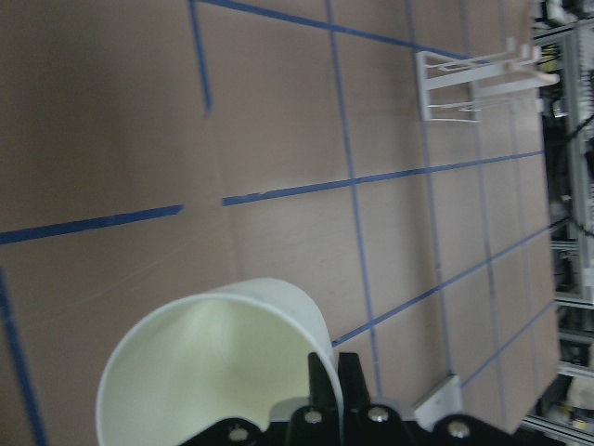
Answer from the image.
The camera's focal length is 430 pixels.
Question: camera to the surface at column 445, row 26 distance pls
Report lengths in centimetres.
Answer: Somewhere near 67.4 centimetres.

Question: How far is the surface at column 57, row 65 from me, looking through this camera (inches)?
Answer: It's 14.6 inches away.

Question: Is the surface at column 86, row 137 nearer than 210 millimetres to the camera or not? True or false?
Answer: false

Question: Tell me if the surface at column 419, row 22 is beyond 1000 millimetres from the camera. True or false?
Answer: false

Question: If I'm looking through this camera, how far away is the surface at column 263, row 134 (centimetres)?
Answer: Roughly 49.1 centimetres from the viewpoint.

